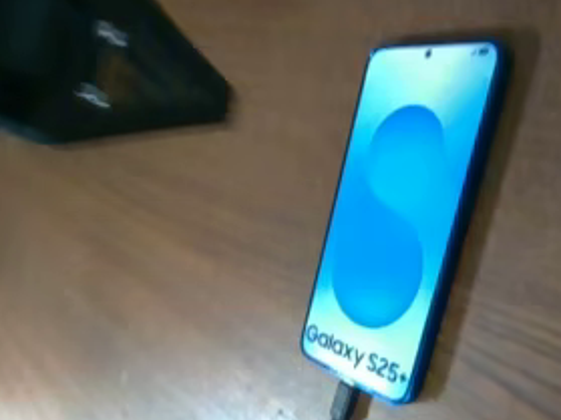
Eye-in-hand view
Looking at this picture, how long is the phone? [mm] Looks like 159 mm.
